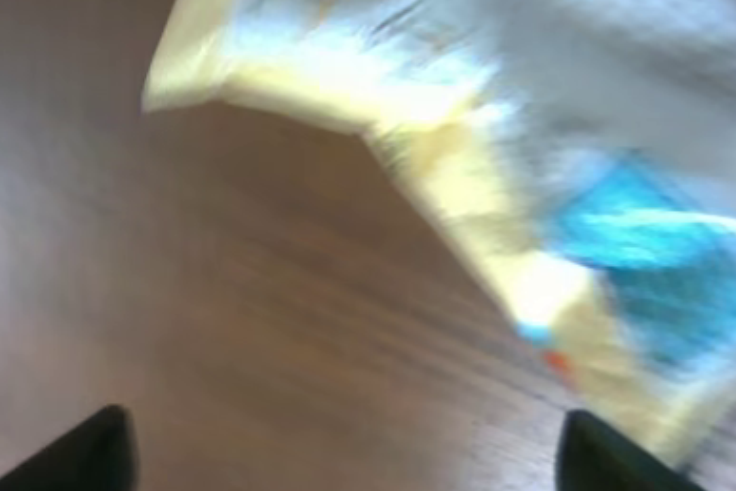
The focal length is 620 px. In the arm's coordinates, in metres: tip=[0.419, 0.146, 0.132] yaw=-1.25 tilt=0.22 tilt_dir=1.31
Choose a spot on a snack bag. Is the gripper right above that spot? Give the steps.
Snack bag: pixel (512, 21)
Going straight down, the gripper lands at: (419, 192)
Offset right in the picture ≈ 0.029 m
Offset up in the picture ≈ 0.061 m
Picture right, in the arm's axes = (cos(yaw), sin(yaw)) = (cos(-1.25), sin(-1.25)) = (0.315, -0.949)
Picture up, in the arm's axes = (-sin(yaw), cos(yaw)) = (0.949, 0.315)
Move = offset right * picture right + offset up * picture up = 0.029 * (0.315, -0.949) + 0.061 * (0.949, 0.315) = (0.067, -0.008) m
Target = tip + move = (0.419, 0.146) + (0.067, -0.008) = (0.486, 0.138) m
Length of the move = sqrt(0.067^2 + (-0.008)^2) = 0.067 m
Lined up (within 0.02 m)? 0.067 >= 0.02, so no
